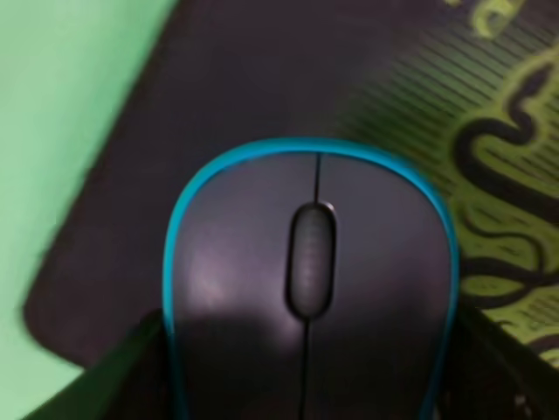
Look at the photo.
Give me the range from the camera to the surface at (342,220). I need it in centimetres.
approximately 10.5 centimeters

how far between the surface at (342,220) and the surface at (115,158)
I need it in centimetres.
approximately 12.1 centimeters

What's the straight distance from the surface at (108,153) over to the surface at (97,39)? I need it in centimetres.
approximately 4.0 centimeters

